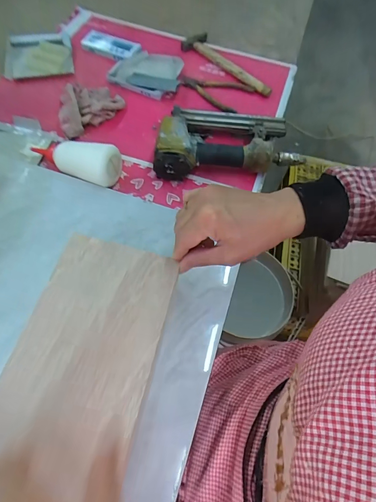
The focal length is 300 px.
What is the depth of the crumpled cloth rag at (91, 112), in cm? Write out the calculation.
Edge pixels: (60, 107), (124, 107)
Actual size: about 12.3 cm
Apparent size = 124 - 60 = 64 px
Distance = focal length * actual size / apparent size = 300 * 12.3 / 64 = 57.7 cm
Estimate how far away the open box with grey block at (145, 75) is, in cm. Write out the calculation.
Edge pixels: (111, 67), (179, 84)
Actual size: about 14.8 cm
Apparent size = sqrt((179 - 111)^2 + (84 - 67)^2) = 70 px
Distance = focal length * actual size / apparent size = 300 * 14.8 / 70 = 63.4 cm
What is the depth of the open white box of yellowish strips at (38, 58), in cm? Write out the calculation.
Edge pixels: (4, 59), (72, 54)
Actual size: about 14.8 cm
Apparent size = sqrt((72 - 4)^2 + (59 - 54)^2) = 68 px
Distance = focal length * actual size / apparent size = 300 * 14.8 / 68 = 65.3 cm
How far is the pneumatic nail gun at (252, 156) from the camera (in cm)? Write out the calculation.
Edge pixels: (155, 144), (304, 160)
Actual size: about 26.3 cm
Apparent size = sqrt((304 - 155)^2 + (160 - 144)^2) = 150 px
Distance = focal length * actual size / apparent size = 300 * 26.3 / 150 = 52.6 cm
